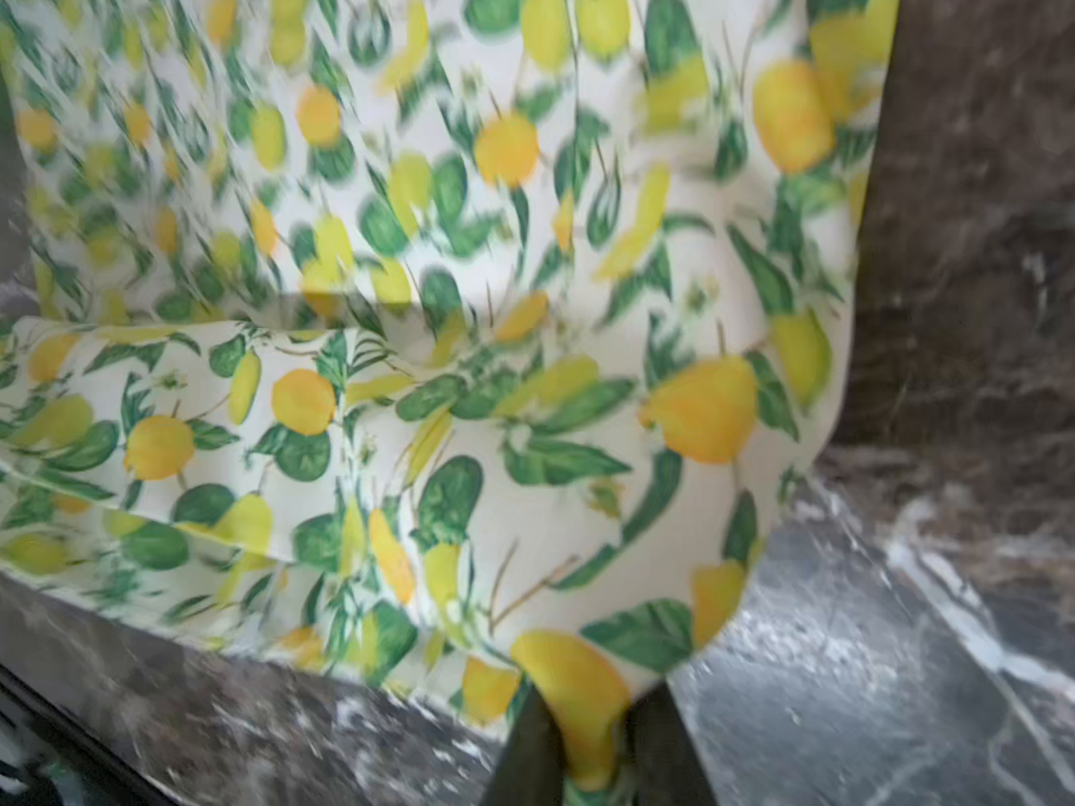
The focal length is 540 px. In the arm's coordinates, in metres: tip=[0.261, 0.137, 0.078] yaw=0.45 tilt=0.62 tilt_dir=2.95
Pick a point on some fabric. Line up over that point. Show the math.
Fabric: at (403, 420)
Where the gripper would land: (715, 555)
Gap right in the image: about -0.074 m
Gap up in the image: about 0.038 m
Image right, in the arm's axes = (cos(yaw), sin(yaw)) = (cos(0.45), sin(0.45)) = (0.900, 0.435)
Image up, in the arm's axes = (-sin(yaw), cos(yaw)) = (-0.435, 0.900)
Move = gap right * image right + gap up * image up = -0.074 * (0.900, 0.435) + 0.038 * (-0.435, 0.900) = (-0.083, 0.002) m
New position = tip + move = (0.261, 0.137) + (-0.083, 0.002) = (0.178, 0.139) m
Length of the move = sqrt((-0.083)^2 + 0.002^2) = 0.083 m
Lined up before the move (within 0.02 m)? 0.083 >= 0.02, so no
